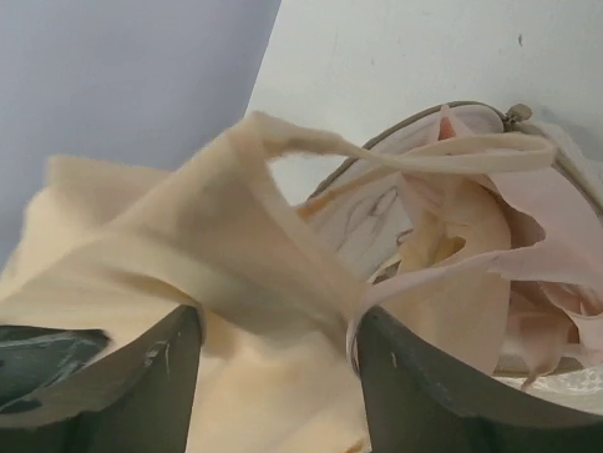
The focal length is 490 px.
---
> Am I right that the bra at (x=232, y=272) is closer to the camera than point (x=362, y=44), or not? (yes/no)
yes
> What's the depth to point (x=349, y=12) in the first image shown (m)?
0.441
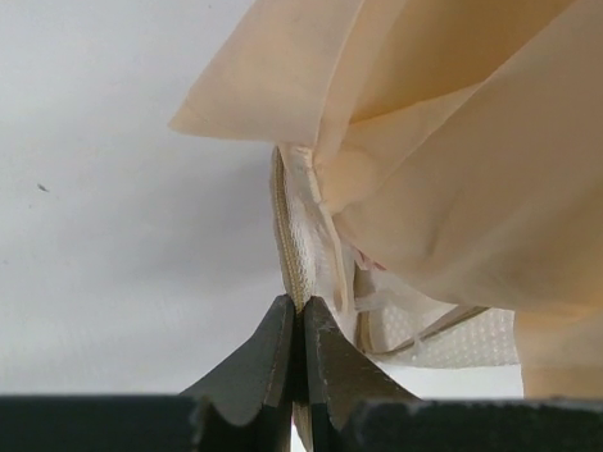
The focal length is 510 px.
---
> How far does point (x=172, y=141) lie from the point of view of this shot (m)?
0.347
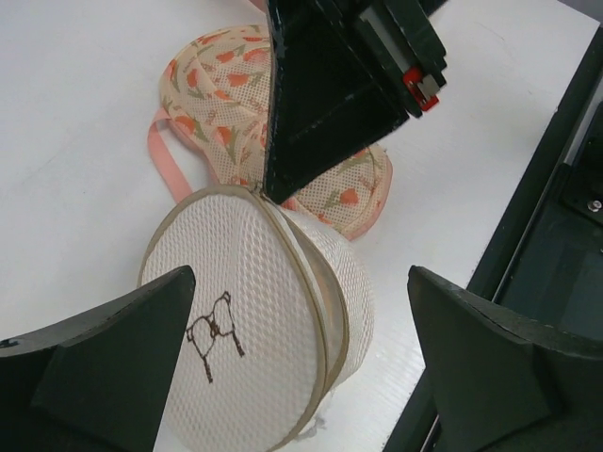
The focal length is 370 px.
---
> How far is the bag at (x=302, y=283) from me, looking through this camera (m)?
0.182
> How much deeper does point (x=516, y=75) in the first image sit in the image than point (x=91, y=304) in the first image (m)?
0.166
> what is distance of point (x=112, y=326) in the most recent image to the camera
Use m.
0.089
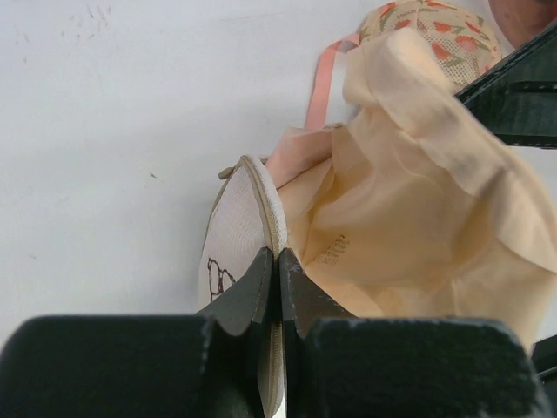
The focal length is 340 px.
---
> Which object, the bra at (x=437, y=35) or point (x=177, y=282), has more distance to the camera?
bra at (x=437, y=35)
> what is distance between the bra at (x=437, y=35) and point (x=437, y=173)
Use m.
0.328
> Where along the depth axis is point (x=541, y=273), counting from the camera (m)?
0.108
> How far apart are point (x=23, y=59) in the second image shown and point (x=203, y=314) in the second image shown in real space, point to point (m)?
0.208
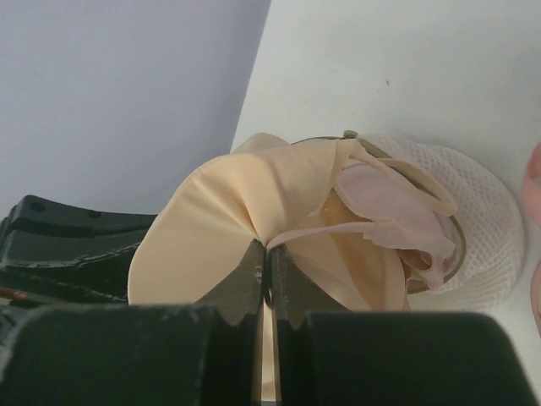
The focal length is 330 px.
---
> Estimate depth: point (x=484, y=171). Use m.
0.251
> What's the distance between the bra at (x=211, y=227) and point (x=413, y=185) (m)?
0.147
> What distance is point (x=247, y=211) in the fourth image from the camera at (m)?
0.159
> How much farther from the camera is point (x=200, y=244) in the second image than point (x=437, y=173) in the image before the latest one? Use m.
0.202
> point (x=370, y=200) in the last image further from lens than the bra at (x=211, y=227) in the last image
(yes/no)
yes
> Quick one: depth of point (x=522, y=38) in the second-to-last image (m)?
0.445
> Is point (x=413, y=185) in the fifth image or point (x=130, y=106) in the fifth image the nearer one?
point (x=413, y=185) in the fifth image
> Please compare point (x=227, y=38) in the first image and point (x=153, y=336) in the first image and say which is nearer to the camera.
point (x=153, y=336) in the first image
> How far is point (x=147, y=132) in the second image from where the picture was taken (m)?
0.344
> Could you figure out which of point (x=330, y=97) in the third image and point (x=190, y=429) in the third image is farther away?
point (x=190, y=429) in the third image
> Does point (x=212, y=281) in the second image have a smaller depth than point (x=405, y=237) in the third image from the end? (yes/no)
yes
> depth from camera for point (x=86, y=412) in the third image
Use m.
0.079
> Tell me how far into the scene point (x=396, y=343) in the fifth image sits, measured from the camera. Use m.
0.031
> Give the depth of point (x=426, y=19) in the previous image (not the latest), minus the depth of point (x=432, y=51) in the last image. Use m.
0.082
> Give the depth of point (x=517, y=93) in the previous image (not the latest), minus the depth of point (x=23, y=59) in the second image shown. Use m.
-0.200
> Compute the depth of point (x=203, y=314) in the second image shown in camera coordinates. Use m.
0.320
